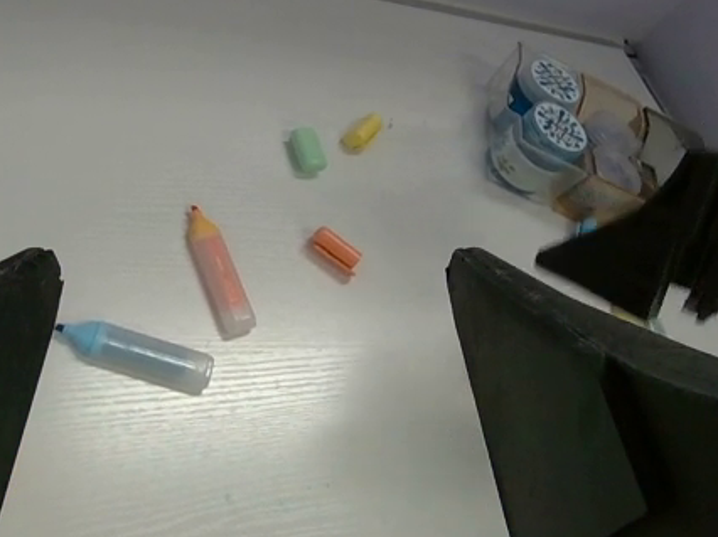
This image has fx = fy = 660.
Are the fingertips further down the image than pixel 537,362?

No.

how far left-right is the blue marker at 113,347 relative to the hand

Left by 3.7 inches.

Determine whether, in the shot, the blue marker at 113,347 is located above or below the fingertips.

Below.

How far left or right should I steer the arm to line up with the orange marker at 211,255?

Left by 1.6 inches.

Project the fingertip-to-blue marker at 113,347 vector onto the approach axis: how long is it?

3.8 inches.

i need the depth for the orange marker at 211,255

18.4 inches.

